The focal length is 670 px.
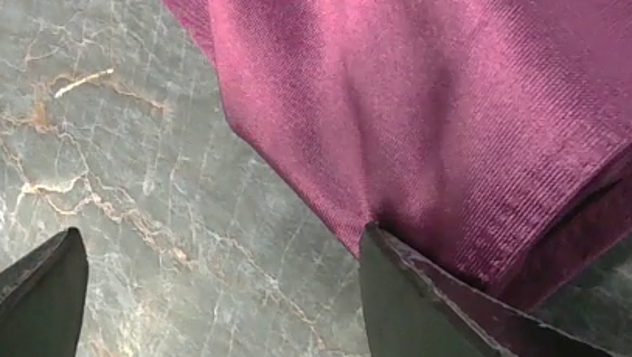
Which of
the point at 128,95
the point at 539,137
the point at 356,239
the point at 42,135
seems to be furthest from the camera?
the point at 42,135

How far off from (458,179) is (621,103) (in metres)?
0.031

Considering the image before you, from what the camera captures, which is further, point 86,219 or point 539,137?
point 86,219

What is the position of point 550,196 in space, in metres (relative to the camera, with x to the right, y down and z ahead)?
(0.040, 0.003, 0.122)

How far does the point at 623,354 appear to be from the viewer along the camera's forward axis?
131 mm

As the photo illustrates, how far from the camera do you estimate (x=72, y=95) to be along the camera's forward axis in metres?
0.225

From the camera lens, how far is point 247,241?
18.0 cm

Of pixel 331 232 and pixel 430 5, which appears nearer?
pixel 430 5

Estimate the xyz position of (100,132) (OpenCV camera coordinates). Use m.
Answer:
(-0.072, -0.015, 0.216)

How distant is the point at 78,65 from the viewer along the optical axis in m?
0.222

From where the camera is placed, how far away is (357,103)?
0.485 feet

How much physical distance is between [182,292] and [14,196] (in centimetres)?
9.6

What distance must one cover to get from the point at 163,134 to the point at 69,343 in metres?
0.085

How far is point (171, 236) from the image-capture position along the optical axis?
19.7 centimetres

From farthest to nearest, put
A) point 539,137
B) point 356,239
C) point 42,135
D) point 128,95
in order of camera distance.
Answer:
point 42,135 > point 128,95 > point 356,239 > point 539,137

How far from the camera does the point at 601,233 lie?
5.04 inches

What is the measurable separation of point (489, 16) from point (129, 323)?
143 mm

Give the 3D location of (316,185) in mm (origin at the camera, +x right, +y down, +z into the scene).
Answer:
(0, 2, 154)

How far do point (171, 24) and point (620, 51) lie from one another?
125 mm

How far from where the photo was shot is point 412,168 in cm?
14.0

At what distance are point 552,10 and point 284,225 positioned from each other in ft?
0.269

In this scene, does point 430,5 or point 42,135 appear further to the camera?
point 42,135

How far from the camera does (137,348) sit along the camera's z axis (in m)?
0.205
